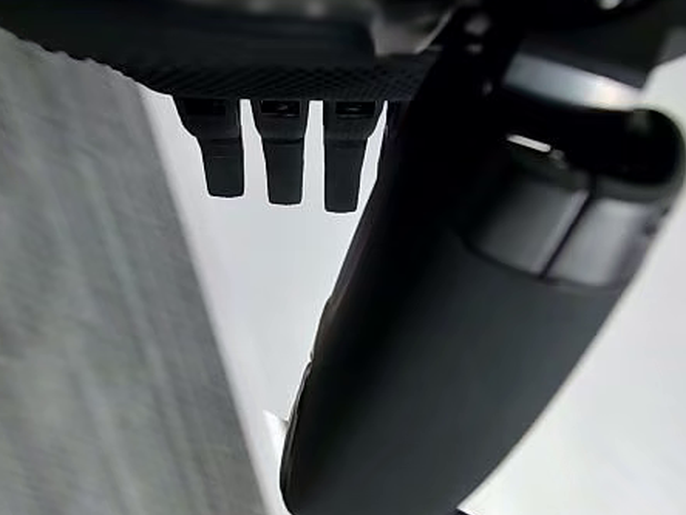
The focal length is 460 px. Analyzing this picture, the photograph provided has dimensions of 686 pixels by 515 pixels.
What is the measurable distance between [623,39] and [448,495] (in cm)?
6.1

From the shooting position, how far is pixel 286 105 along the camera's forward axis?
124mm

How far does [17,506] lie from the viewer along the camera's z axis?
1.809 feet

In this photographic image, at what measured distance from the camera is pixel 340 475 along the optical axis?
0.217ft

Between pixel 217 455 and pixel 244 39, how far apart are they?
768mm

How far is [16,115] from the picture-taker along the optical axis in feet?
1.735

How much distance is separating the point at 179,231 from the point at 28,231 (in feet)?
0.620

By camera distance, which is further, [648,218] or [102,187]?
[102,187]

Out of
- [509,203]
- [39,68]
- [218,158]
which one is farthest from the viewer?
[39,68]

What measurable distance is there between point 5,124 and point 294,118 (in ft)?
1.850

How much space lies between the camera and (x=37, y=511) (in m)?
0.566

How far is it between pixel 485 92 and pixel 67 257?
0.642m

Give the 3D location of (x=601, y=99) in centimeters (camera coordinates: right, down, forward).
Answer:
(2.6, -1.6, 4.7)

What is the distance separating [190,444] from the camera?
691 mm

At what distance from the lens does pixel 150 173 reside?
0.636m

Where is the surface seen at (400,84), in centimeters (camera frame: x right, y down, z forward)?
(1.0, -2.9, 7.5)

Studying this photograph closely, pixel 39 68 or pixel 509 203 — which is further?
pixel 39 68

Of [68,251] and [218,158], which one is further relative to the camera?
[68,251]

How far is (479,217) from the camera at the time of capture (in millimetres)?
44

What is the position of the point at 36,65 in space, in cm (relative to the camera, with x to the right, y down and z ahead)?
(-37.8, -23.7, 53.9)

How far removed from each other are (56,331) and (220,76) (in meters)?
0.621

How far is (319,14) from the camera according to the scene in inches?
1.79

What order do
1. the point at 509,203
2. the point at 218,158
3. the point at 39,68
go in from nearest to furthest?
the point at 509,203
the point at 218,158
the point at 39,68
